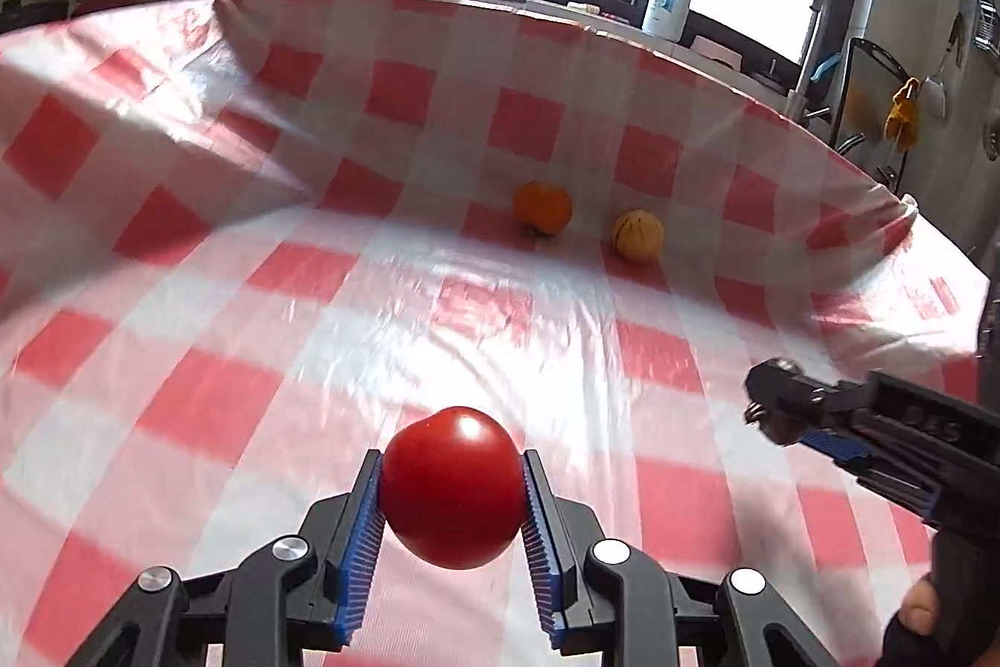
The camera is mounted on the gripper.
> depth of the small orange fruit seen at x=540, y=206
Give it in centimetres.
33.9 centimetres
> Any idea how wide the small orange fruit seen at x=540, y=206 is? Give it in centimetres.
4.7 centimetres
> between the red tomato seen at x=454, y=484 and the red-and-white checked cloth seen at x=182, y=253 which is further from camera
the red-and-white checked cloth
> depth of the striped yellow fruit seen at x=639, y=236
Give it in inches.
13.2 inches
